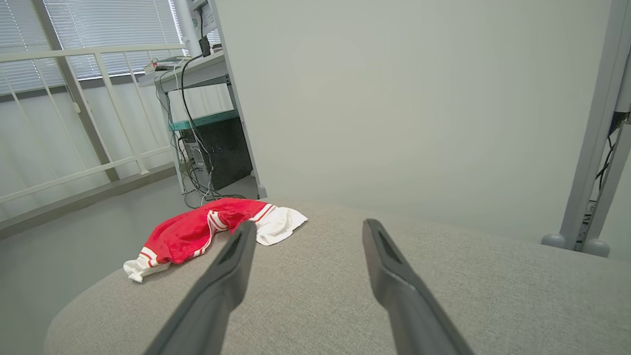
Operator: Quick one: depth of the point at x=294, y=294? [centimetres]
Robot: 29.7 cm.
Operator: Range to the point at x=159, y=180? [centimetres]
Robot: 254.5 cm.
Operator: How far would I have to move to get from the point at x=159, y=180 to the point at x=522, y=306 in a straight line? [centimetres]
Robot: 288.6 cm.
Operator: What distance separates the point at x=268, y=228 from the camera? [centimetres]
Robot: 43.3 cm.
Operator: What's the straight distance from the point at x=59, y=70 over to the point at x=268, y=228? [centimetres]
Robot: 253.4 cm.
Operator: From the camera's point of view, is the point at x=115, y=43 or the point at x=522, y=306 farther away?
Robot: The point at x=115, y=43.
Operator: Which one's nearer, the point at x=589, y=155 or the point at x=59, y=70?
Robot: The point at x=589, y=155.
